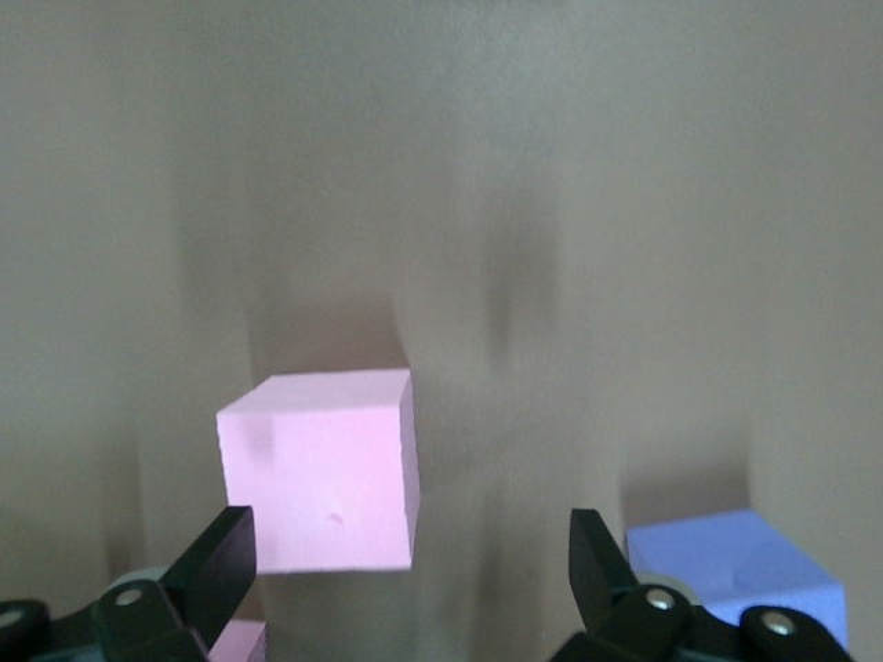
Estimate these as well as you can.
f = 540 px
Query: Left or right: where is the loose pink block at (320, 470) relative to the jaws? Reply in plain English.
Result: Easy: left.
Query: how much further forward from fingertips to the loose pink block at (320, 470)
Reply in plain English.
Result: It's 0.020 m.
Query: how much up/down does the arm need to go, in the gripper frame, to face the loose pink block at (320, 470) straight on
Reply in plain English.
Result: Estimate: 0.015 m up.
